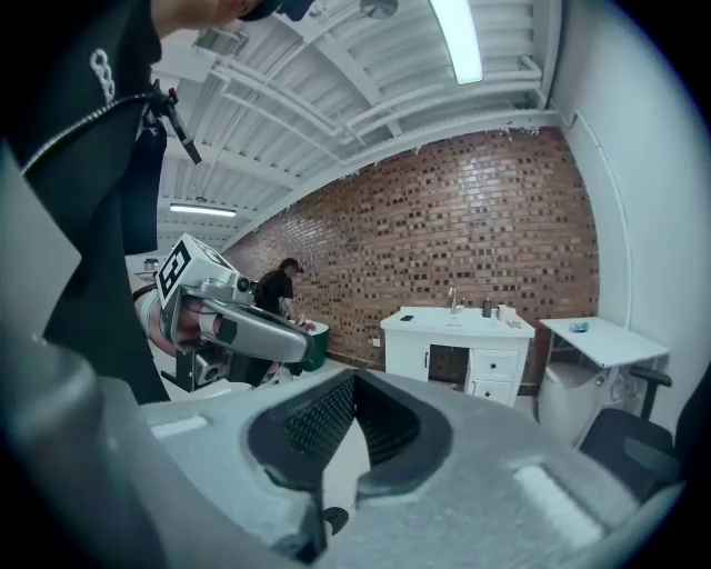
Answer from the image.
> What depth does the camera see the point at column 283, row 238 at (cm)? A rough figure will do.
269
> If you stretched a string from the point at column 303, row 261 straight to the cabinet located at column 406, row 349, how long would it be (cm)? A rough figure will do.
189
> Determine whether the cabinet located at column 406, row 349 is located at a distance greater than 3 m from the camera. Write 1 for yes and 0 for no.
0
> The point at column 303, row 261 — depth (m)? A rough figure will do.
2.42
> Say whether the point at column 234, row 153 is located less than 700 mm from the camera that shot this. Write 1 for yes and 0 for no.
0
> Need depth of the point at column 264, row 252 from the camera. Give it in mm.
3094
